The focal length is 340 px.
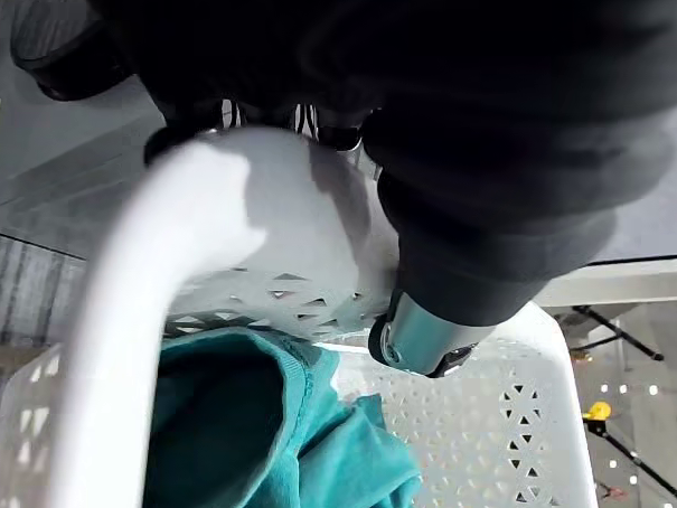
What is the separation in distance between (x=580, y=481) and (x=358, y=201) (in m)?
0.202

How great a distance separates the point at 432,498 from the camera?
210 mm

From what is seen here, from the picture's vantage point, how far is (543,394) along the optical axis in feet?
0.632

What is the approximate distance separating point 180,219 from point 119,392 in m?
0.032

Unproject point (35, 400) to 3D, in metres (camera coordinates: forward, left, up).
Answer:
(0.109, 0.098, -0.047)

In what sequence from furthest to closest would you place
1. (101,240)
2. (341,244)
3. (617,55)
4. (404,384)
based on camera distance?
(404,384) > (341,244) > (101,240) > (617,55)

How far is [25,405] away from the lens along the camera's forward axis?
0.113m

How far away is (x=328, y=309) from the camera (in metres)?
0.103

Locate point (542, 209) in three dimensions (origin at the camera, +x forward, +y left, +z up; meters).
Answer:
(0.055, -0.033, 0.007)

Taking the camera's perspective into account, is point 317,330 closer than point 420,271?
No

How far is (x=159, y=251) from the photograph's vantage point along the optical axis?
0.065 metres

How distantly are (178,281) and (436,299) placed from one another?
0.057 meters

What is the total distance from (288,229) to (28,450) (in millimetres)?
109

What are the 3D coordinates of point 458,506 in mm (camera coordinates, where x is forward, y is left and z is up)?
(203, -74, -156)

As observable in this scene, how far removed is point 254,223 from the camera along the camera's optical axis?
0.253 feet

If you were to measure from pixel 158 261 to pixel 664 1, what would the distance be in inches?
3.07

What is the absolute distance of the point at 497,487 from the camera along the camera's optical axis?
194 mm

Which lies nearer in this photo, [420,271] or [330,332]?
[420,271]

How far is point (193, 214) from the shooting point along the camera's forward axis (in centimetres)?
6.9

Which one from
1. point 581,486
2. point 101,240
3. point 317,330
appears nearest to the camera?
point 101,240

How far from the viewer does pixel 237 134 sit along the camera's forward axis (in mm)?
73

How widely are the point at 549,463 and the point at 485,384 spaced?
0.050m

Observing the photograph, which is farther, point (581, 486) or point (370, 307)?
point (581, 486)
